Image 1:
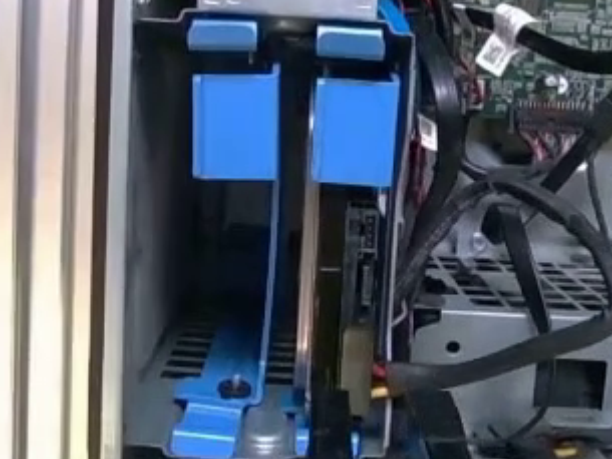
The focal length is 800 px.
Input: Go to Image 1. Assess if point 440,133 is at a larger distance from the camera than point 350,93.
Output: yep
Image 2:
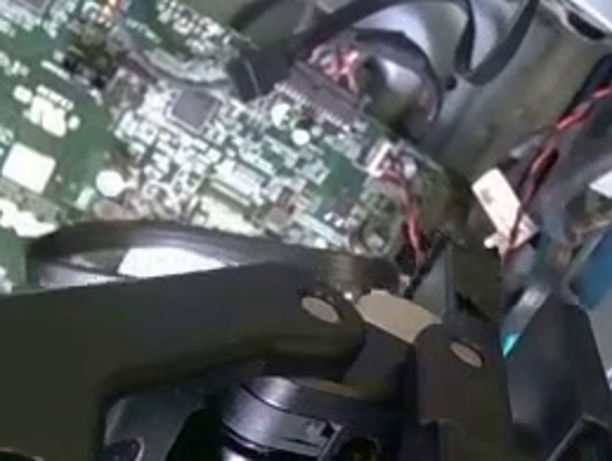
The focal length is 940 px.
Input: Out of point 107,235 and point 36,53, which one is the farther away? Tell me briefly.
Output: Point 36,53, it's more distant.
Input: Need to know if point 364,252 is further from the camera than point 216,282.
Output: yep
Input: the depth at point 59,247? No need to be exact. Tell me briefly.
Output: Roughly 20cm.
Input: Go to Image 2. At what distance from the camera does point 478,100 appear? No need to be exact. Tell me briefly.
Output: It's roughly 35cm from the lens.
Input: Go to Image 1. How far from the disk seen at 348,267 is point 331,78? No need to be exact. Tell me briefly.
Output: Somewhere around 5cm.
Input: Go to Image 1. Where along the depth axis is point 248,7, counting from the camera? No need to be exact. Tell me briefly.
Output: I'd estimate 19cm.
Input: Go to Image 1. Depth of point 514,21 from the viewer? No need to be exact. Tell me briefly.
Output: Estimated at 24cm.
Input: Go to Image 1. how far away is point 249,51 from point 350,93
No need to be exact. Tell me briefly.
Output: Approximately 3cm.
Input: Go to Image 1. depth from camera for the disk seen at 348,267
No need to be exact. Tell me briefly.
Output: 21cm or so.
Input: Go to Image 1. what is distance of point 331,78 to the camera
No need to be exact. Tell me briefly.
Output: That's 19cm.
